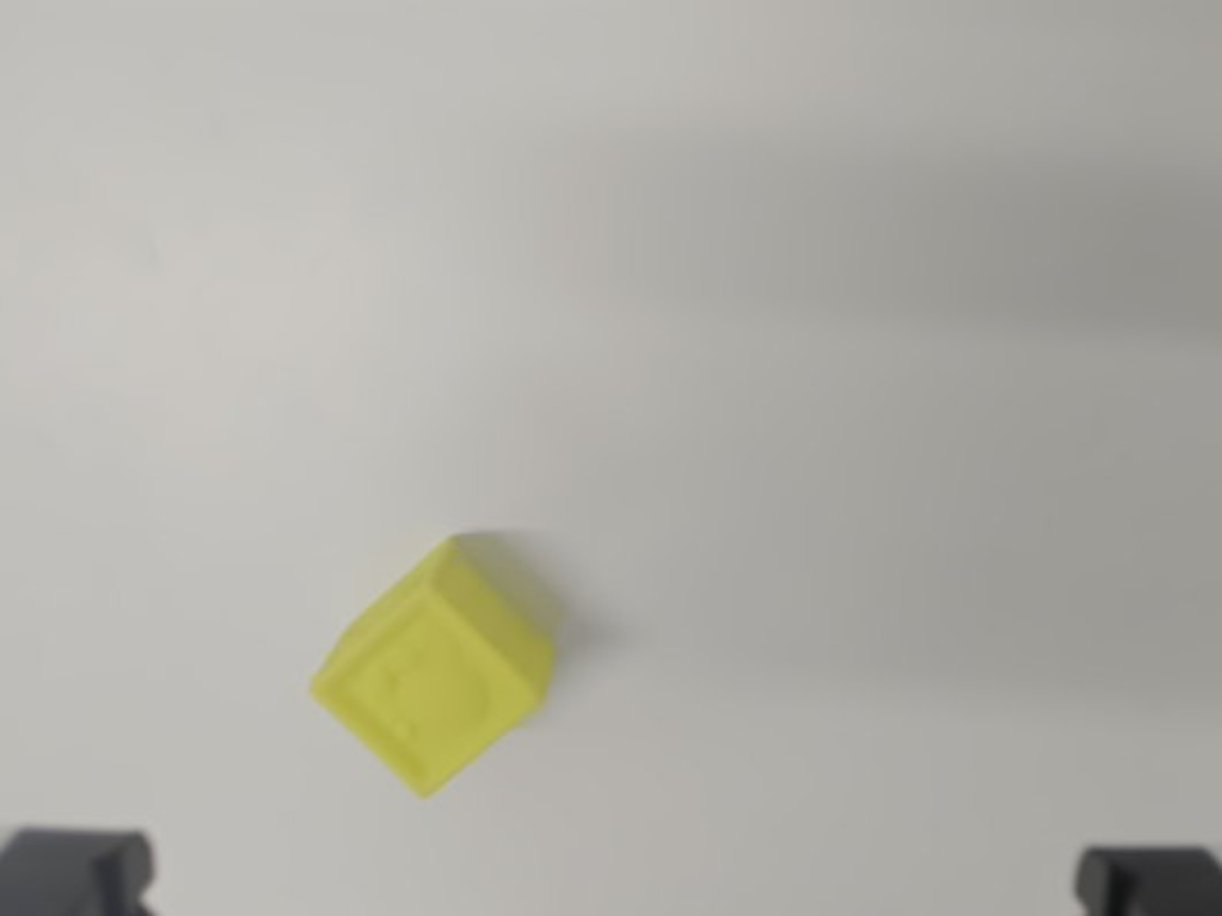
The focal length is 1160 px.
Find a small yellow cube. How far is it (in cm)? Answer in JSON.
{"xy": [440, 666], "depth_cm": 36.7}
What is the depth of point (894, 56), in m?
0.359
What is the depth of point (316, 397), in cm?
39.0
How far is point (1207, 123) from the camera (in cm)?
36.5
